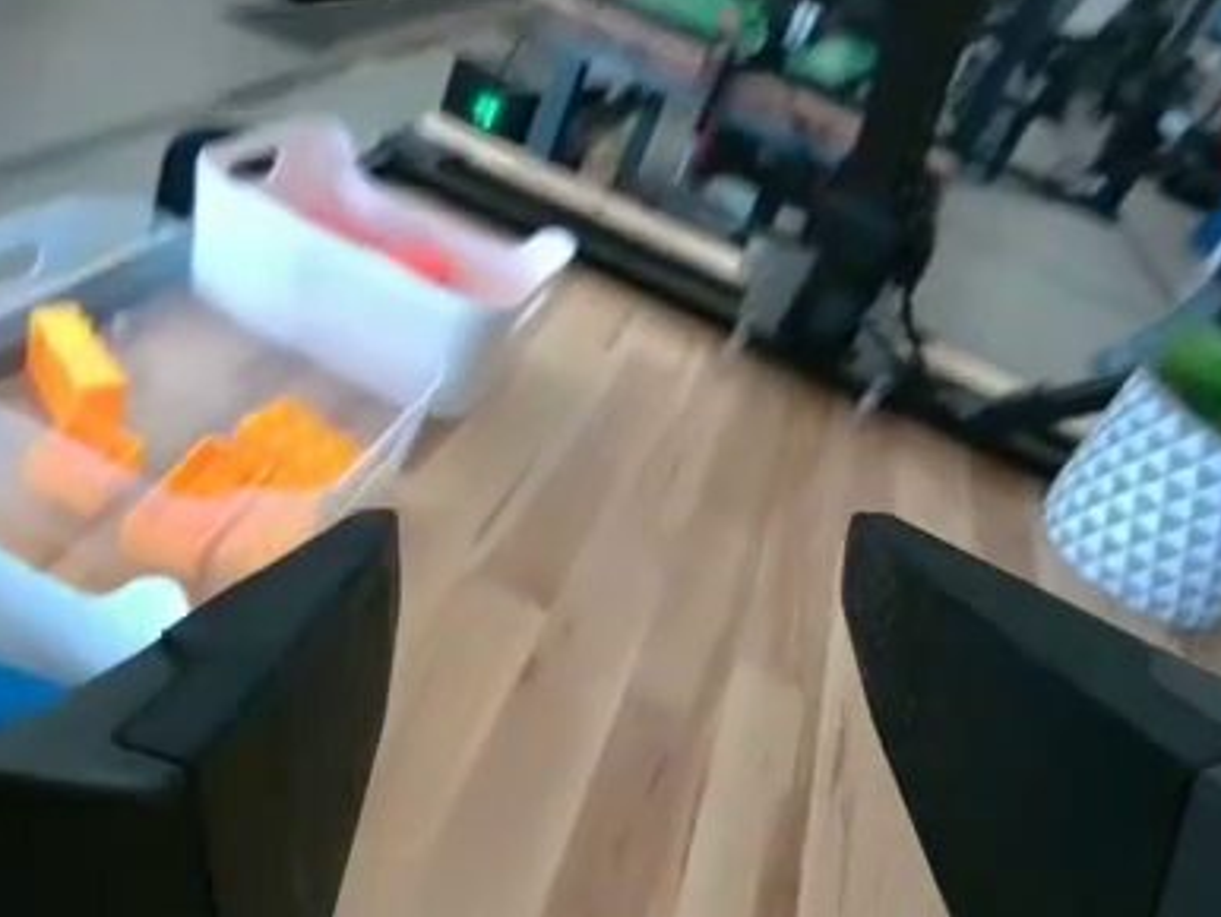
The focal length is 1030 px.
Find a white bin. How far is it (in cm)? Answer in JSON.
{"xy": [447, 327], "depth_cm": 51.9}
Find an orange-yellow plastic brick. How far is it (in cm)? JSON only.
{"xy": [74, 365], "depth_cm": 43.8}
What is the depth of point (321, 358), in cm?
55.7
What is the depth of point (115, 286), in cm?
51.6
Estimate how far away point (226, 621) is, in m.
0.078
